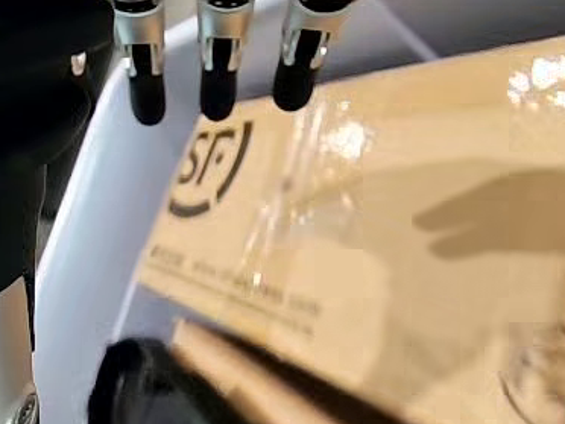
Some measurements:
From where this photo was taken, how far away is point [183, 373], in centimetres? 33.4 cm.
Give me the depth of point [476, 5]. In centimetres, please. 23.6 cm.
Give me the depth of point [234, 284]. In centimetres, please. 27.6 cm.
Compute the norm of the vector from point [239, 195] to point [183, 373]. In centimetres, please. 13.5 cm.
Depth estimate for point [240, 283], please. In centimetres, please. 27.2 cm.
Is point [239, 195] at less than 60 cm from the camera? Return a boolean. True
